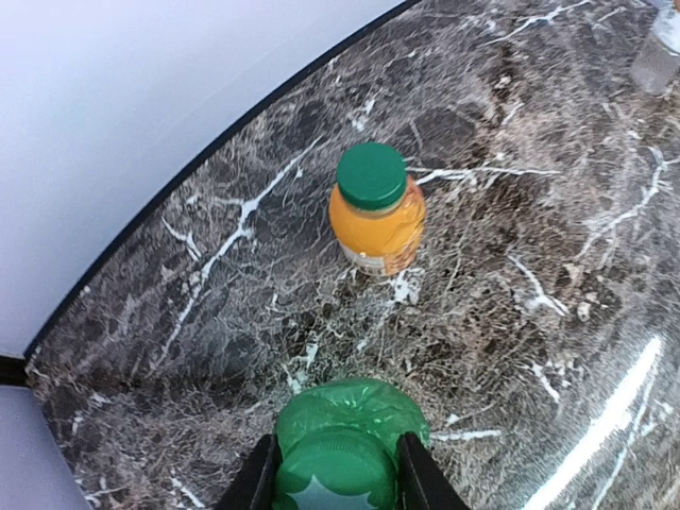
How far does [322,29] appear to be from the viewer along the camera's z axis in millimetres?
381

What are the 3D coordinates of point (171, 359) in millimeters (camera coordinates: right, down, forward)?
(-147, 95, 305)

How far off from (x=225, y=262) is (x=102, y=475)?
0.265m

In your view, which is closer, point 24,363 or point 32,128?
point 32,128

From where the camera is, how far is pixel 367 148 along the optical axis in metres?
0.201

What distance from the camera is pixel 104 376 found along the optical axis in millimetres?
311

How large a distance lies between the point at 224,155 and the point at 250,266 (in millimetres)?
131

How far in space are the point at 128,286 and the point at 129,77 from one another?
20.8cm

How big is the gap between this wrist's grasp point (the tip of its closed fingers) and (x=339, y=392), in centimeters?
2.3

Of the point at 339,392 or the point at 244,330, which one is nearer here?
the point at 339,392

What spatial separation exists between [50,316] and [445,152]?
48.4 cm

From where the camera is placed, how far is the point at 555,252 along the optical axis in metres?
0.275

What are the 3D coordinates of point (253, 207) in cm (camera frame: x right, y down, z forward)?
(-7.4, -4.6, 33.9)

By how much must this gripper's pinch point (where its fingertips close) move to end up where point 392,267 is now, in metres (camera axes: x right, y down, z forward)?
(0.043, -0.046, 0.178)

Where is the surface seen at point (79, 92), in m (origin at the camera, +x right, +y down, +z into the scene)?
(-0.217, -0.140, 0.240)

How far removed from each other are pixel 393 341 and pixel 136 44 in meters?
0.335

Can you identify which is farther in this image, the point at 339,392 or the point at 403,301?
the point at 403,301

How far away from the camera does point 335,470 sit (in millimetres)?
77

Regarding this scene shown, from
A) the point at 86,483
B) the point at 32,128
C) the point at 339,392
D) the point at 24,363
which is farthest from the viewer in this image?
the point at 24,363

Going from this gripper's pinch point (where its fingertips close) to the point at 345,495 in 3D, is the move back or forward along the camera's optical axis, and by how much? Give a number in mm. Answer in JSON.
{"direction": "back", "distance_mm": 19}

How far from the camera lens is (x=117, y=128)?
0.294m

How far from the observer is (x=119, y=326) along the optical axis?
32.6 centimetres

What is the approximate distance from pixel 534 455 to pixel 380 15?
1.703ft

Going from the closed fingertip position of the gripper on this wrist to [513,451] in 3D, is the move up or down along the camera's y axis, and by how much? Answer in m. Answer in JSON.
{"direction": "down", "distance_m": 0.098}

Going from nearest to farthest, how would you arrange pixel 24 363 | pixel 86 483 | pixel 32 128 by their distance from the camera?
1. pixel 32 128
2. pixel 86 483
3. pixel 24 363

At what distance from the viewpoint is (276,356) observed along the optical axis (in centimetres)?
29.1

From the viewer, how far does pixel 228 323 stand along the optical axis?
307 mm
